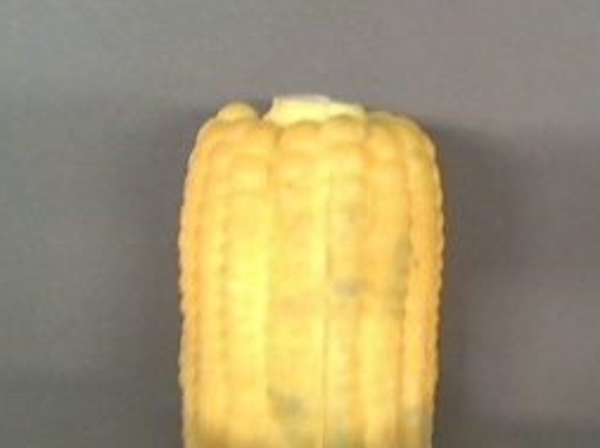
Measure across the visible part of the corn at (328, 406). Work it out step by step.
Real size ≈ 4.8 cm
Endpoints: (183, 406), (432, 406)
Size in the image = 432 − 183 = 249 px
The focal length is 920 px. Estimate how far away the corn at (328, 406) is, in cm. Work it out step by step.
Distance from the camera = focal length × real size / size in the image = 920 × 4.8 / 249 = 17.7 cm
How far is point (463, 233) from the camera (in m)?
0.207
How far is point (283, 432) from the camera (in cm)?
16.7
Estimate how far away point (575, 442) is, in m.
0.214
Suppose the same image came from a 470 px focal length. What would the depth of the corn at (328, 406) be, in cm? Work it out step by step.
Distance from the camera = focal length × real size / size in the image = 470 × 4.8 / 249 = 9.1 cm
